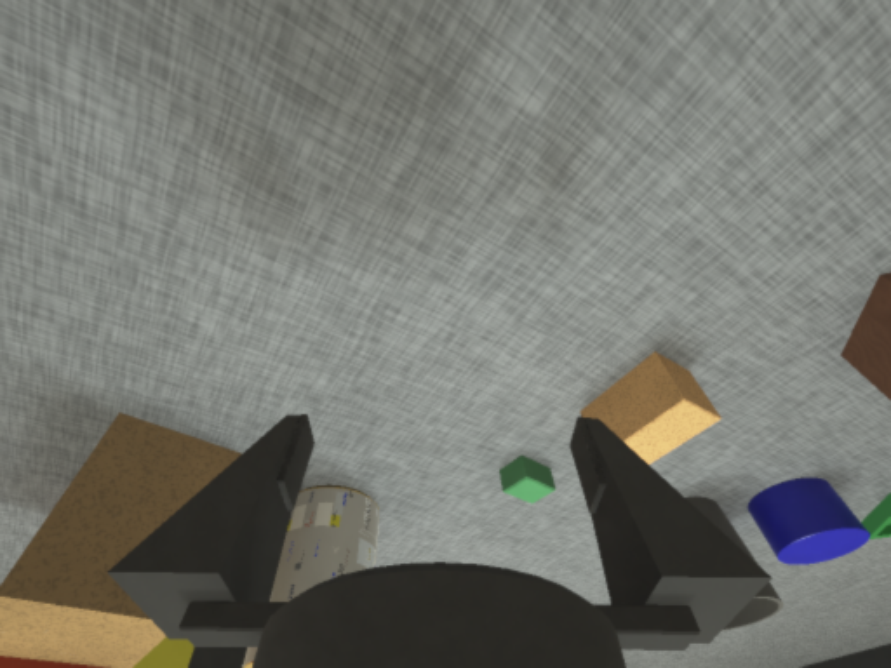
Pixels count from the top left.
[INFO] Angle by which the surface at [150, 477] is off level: 90 deg
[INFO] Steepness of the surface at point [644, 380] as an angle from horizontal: 90 deg
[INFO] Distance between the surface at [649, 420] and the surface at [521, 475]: 10 cm
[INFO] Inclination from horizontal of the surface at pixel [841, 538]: 1 deg
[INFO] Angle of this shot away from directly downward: 40 deg
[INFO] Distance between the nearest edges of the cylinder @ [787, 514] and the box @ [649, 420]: 18 cm
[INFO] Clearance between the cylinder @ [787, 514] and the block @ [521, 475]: 19 cm
